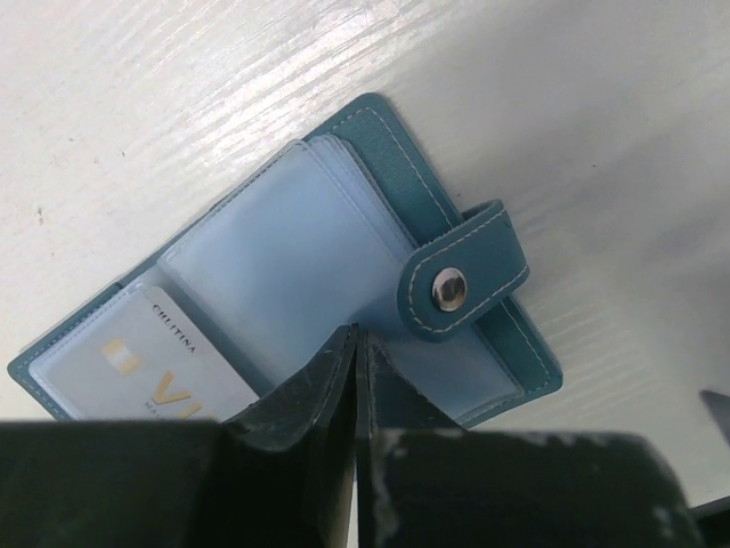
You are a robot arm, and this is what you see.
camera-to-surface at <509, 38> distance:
120 mm
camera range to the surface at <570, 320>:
144 mm
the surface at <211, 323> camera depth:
151 mm
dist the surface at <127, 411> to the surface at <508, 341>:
122 mm
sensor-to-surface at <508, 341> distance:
145 mm
